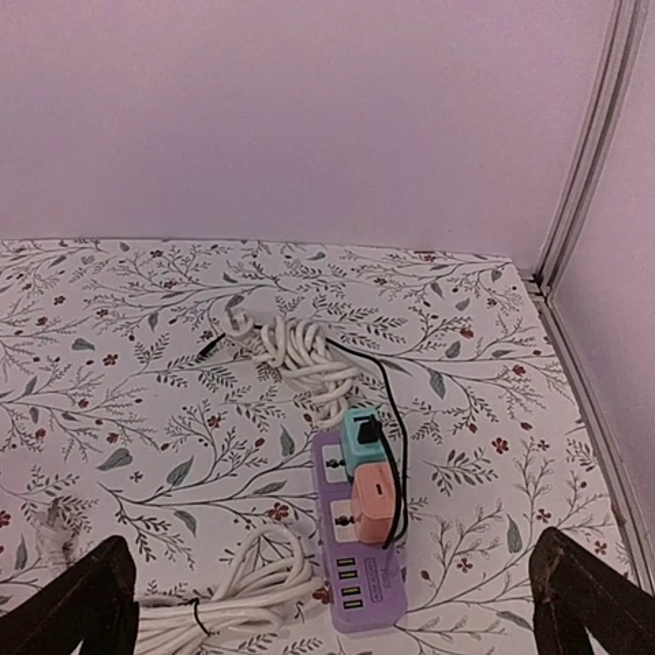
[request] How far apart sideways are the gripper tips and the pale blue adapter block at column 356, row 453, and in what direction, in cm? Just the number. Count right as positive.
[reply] 2.0
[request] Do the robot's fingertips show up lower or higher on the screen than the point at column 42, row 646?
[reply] higher
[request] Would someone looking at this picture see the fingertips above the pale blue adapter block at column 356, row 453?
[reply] no
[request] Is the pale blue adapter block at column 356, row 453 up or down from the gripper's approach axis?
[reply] down
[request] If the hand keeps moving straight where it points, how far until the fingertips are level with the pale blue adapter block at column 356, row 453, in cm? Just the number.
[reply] 18.1
